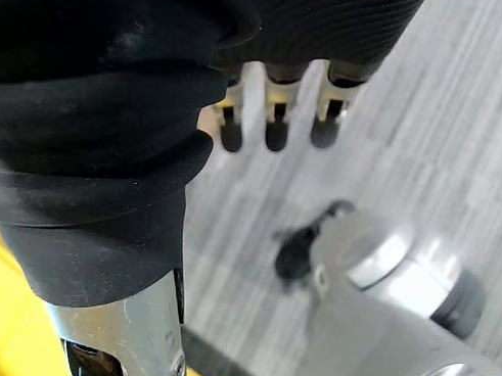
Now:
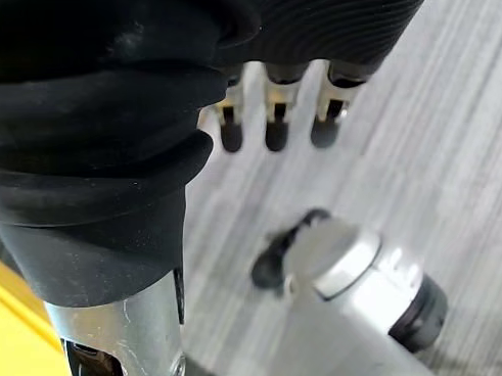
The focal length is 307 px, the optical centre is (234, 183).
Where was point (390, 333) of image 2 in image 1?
[434, 322]
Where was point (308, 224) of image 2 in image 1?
[332, 215]
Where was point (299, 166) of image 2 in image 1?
[323, 156]
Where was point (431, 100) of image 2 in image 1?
[462, 88]
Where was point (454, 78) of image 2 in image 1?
[486, 64]
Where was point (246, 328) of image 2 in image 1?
[270, 318]
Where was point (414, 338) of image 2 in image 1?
[458, 326]
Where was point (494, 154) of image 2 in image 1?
out of view
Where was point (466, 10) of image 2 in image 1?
out of view
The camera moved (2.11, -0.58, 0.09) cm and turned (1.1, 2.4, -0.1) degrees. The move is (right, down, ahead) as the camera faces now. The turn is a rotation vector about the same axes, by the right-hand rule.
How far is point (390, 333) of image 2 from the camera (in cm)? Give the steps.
Match in image 1: (434, 322)
Lens distortion: small
Without the rotation = (434, 322) rotated by (-1.1, -2.4, 0.1) degrees = (418, 326)
Disparity in x = 418 − 390 = 28 px
Pixels from centre = 418 − 234 = 184 px
Depth = (focal length × move right − pixels from centre × move ahead) ÷ disparity = (307 × 2.11 − 184 × 0.09) ÷ 28 = (647.77 − 16.56) ÷ 28 = 631.21 ÷ 28 = 22.5 cm
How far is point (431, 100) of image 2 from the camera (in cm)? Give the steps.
Match in image 1: (462, 88)
Lens distortion: small
Without the rotation = (462, 88) rotated by (-1.1, -2.4, 0.1) degrees = (442, 97)
Disparity in x = 442 − 431 = 11 px
Pixels from centre = 442 − 234 = 208 px
Depth = (focal length × move right − pixels from centre × move ahead) ÷ disparity = (307 × 2.11 − 208 × 0.09) ÷ 11 = (647.77 − 18.72) ÷ 11 = 629.05 ÷ 11 = 57.2 cm
